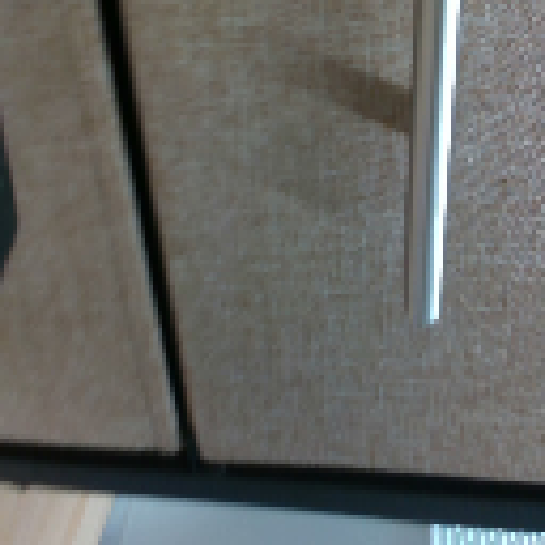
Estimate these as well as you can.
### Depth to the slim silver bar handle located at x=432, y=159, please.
15.3 cm.

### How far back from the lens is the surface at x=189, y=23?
16.5 cm.

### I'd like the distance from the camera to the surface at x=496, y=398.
21.1 cm.

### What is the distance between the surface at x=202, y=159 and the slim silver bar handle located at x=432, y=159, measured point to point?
7.8 cm.

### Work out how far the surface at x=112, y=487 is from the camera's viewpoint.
27.1 cm.

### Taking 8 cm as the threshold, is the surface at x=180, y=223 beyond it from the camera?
Yep.

